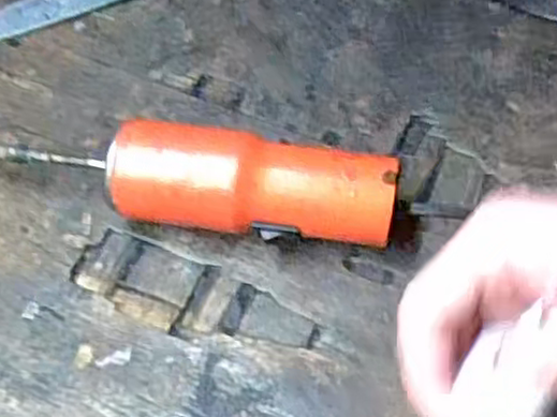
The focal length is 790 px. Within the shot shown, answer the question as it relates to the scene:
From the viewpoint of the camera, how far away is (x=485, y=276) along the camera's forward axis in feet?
0.837

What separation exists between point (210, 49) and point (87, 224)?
121mm

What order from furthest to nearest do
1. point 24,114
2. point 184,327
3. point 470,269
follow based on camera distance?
point 24,114 > point 184,327 > point 470,269

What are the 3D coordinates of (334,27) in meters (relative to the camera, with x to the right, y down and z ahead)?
(0.031, -0.101, 0.433)

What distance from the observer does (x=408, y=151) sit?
0.391 m

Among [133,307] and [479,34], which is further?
[479,34]

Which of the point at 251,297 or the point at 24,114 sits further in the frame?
the point at 24,114

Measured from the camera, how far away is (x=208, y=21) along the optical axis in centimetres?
44.1

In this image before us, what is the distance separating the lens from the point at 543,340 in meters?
0.244

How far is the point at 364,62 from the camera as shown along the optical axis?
1.370ft

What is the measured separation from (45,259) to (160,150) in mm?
79

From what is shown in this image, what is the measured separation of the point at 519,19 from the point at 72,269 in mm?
271

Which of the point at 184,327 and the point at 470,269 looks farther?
the point at 184,327

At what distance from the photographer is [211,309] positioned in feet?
1.166

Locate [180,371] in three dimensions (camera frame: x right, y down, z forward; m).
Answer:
(-0.042, 0.070, 0.341)

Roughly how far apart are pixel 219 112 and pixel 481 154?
0.135m

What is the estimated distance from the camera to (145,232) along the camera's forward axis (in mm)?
372

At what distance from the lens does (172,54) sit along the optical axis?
1.410 feet

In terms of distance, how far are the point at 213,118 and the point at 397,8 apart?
125 mm

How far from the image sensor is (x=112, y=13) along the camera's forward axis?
0.447 m

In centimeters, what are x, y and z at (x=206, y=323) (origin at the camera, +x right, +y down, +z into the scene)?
(-3.2, 5.1, 35.2)

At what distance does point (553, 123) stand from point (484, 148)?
0.040 meters

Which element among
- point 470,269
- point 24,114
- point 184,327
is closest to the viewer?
point 470,269
